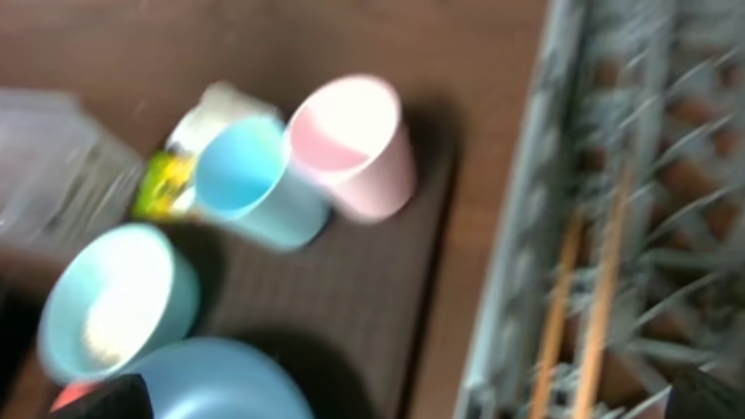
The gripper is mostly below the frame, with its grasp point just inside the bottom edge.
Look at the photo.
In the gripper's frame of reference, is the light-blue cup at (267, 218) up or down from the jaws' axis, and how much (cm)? 6.8 cm down
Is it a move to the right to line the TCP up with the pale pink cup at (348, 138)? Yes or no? no
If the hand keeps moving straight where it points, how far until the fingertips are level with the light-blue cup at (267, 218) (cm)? 24.5 cm
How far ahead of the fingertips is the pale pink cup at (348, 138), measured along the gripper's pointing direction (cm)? 28.9 cm
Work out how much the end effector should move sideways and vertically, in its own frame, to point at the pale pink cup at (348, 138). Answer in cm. 4.2 cm left, 2.5 cm down
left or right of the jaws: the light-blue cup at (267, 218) left
